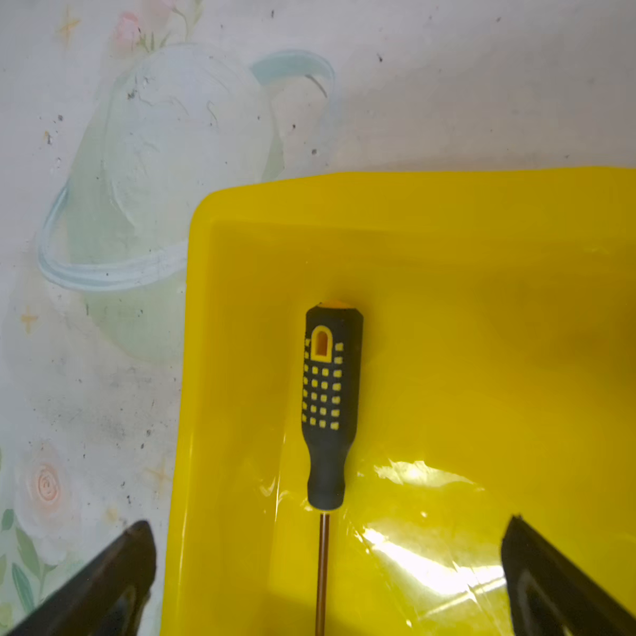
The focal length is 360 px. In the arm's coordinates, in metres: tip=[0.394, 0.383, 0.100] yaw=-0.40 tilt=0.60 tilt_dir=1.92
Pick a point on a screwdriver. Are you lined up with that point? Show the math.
Screwdriver: pixel (330, 396)
Spot straight below the gripper: (408, 429)
Error right in the picture: about -0.027 m
Error up in the picture: about 0.020 m
Picture right, in the arm's axes = (cos(yaw), sin(yaw)) = (cos(-0.40), sin(-0.40)) = (0.921, -0.389)
Picture up, in the arm's axes = (-sin(yaw), cos(yaw)) = (0.389, 0.921)
Move = error right * picture right + error up * picture up = -0.027 * (0.921, -0.389) + 0.020 * (0.389, 0.921) = (-0.017, 0.029) m
Goal = tip + move = (0.394, 0.383) + (-0.017, 0.029) = (0.377, 0.412) m
Length of the move = sqrt((-0.017)^2 + 0.029^2) = 0.034 m
Lined up (within 0.02 m)? 0.034 >= 0.02, so no
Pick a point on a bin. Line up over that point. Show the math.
Bin: pixel (545, 192)
Spot straight below the gripper: (408, 429)
Error right in the picture: about 0.050 m
Error up in the picture: about 0.086 m
Picture right, in the arm's axes = (cos(yaw), sin(yaw)) = (cos(-0.40), sin(-0.40)) = (0.921, -0.389)
Picture up, in the arm's axes = (-sin(yaw), cos(yaw)) = (0.389, 0.921)
Move = error right * picture right + error up * picture up = 0.050 * (0.921, -0.389) + 0.086 * (0.389, 0.921) = (0.080, 0.060) m
Goal = tip + move = (0.394, 0.383) + (0.080, 0.060) = (0.474, 0.443) m
Length of the move = sqrt(0.080^2 + 0.060^2) = 0.100 m
Lined up already (within 0.02 m)? 0.100 >= 0.02, so no
